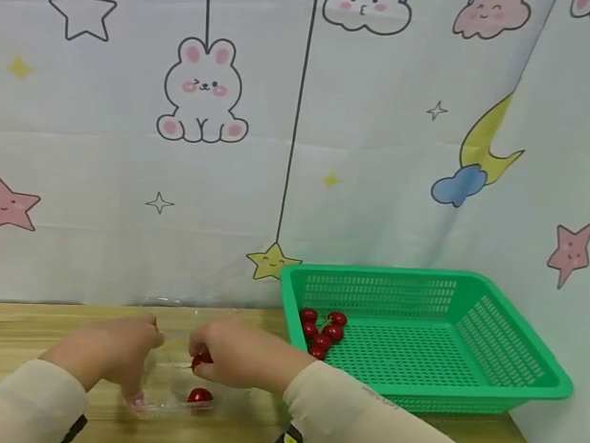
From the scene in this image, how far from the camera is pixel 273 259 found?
0.752 meters

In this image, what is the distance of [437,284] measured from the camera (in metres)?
0.804

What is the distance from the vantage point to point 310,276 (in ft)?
2.502

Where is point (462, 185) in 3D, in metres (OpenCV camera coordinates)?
(0.237, -0.055, 0.725)

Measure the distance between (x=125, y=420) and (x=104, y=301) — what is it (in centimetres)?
25.3

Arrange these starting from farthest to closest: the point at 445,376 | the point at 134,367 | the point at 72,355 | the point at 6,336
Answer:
the point at 445,376
the point at 6,336
the point at 134,367
the point at 72,355

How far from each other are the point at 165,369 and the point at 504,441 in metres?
0.462

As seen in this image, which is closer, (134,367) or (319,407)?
(319,407)

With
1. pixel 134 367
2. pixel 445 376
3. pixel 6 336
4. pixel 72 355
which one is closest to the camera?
pixel 72 355

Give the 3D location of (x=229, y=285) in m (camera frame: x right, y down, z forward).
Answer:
(-0.110, 0.118, 0.768)

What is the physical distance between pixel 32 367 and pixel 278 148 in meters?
0.419

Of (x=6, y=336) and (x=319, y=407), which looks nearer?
(x=319, y=407)

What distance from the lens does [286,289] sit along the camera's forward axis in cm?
69.8

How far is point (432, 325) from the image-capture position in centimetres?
81.8

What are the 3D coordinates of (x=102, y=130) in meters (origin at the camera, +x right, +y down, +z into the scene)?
(-0.247, -0.130, 0.589)

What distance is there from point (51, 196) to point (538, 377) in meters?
0.707

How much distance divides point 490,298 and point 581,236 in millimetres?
160

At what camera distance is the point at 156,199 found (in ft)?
2.170

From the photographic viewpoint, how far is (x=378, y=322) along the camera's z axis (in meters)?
0.810

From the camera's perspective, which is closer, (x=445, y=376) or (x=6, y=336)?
(x=6, y=336)

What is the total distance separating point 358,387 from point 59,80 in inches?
19.85

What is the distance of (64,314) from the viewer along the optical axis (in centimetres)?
70.2

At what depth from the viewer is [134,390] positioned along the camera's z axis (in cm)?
51.1
